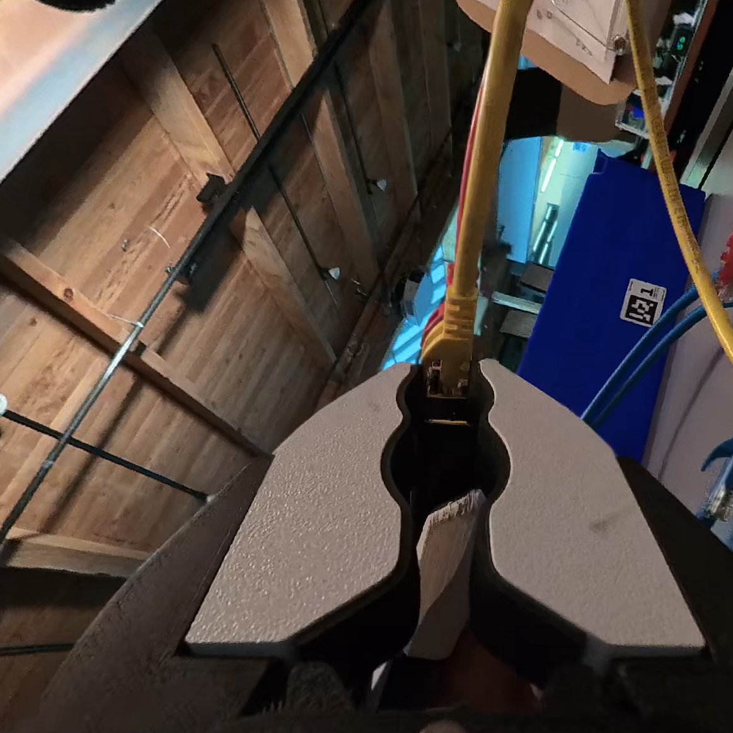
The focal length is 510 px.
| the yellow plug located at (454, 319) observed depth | 13 centimeters. |
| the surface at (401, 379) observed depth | 12 centimeters. |
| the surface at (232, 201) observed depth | 346 centimeters. |
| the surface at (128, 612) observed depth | 7 centimeters. |
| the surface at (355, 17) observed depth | 405 centimeters. |
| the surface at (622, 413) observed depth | 34 centimeters. |
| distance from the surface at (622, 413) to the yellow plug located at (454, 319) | 28 centimeters. |
